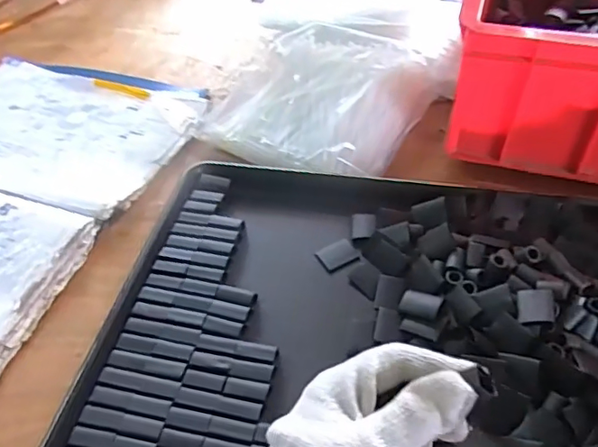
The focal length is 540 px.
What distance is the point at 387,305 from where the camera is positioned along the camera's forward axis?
44.4 centimetres

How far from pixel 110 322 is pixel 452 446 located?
0.275m

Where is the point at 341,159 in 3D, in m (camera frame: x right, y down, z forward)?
(0.042, -0.063, 0.542)

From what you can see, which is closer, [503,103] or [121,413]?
[121,413]

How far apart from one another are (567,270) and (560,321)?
1.77 inches

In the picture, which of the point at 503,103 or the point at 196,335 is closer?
the point at 196,335

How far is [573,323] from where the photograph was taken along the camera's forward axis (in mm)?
412

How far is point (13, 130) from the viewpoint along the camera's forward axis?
2.129ft

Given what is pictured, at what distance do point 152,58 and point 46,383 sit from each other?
0.483 m

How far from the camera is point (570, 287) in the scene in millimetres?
423

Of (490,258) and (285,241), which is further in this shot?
(285,241)

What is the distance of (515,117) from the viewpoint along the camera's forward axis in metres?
0.494

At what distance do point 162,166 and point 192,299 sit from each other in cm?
19.4

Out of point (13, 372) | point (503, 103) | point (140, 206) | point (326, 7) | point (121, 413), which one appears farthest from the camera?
point (326, 7)

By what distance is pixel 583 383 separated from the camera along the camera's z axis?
37.4 cm

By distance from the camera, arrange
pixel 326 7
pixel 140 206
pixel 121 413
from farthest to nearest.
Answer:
pixel 326 7 → pixel 140 206 → pixel 121 413

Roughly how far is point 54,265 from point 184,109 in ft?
0.815

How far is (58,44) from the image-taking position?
800 millimetres

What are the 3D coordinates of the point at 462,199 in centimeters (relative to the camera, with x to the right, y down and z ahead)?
(14.8, -2.2, 49.3)

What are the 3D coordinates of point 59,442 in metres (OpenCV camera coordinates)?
(-0.166, 0.152, 0.376)

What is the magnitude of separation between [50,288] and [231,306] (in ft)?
0.544

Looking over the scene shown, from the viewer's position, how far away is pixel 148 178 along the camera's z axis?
0.576 meters

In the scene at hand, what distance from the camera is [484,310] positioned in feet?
1.369
